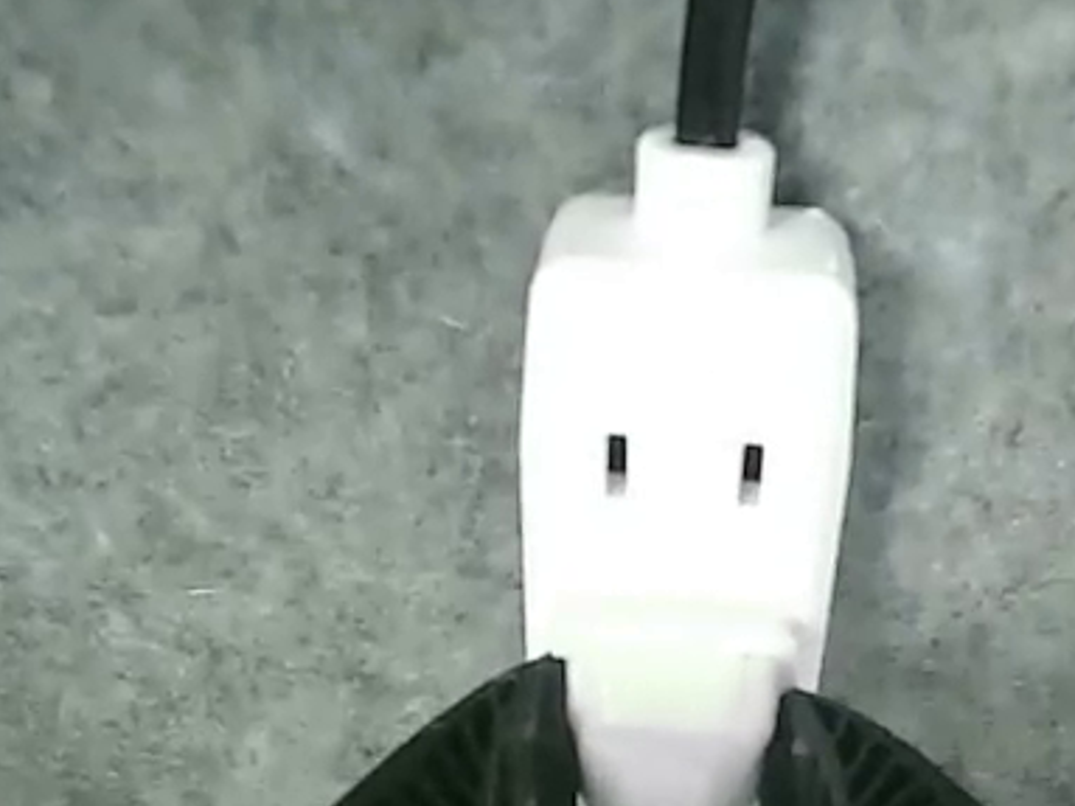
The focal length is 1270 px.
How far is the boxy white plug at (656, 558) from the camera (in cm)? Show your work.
Actual size ≈ 3.1 cm
Opposite edges: (523, 552), (834, 568)
Apparent size = √((834 − 523)² + (568 − 552)²) = 311 px
Distance from the camera = focal length × actual size ÷ apparent size = 1270 × 3.1 ÷ 311 = 12.7 cm
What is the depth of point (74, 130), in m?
0.129
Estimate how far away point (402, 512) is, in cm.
14.9
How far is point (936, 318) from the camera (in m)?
0.131
